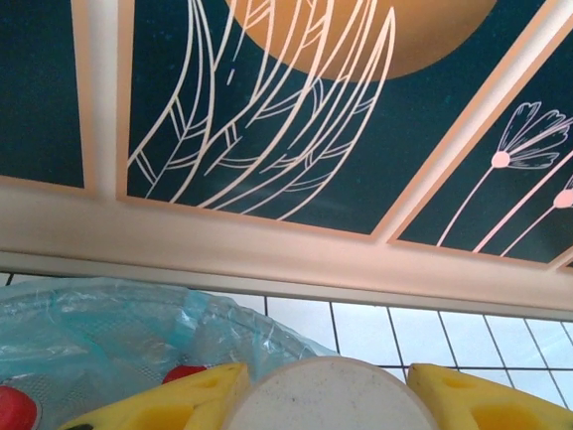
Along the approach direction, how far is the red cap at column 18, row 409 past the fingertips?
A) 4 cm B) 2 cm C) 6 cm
C
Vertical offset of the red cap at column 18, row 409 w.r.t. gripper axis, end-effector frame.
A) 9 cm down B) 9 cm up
A
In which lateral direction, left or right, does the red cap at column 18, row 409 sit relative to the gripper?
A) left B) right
A
